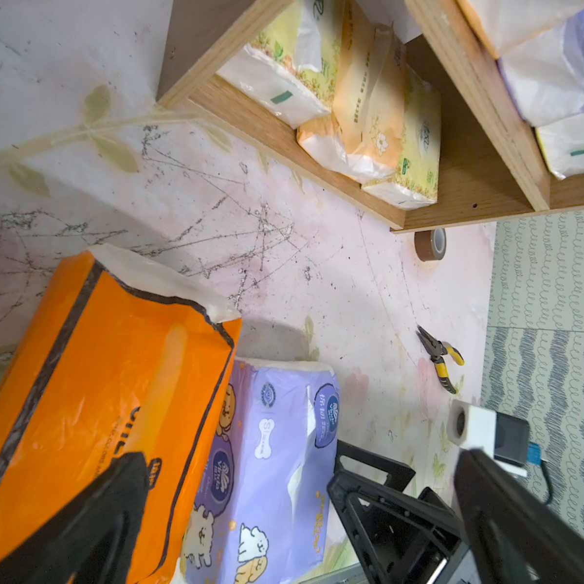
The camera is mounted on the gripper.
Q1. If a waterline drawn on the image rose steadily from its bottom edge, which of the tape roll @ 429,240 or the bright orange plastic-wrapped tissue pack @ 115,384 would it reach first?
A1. The bright orange plastic-wrapped tissue pack

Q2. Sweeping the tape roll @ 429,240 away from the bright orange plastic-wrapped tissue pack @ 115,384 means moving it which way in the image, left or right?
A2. Right

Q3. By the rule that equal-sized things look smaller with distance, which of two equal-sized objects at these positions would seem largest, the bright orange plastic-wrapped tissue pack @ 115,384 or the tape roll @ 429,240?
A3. The bright orange plastic-wrapped tissue pack

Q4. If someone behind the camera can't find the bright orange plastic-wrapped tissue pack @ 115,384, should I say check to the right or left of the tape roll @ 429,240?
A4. Left

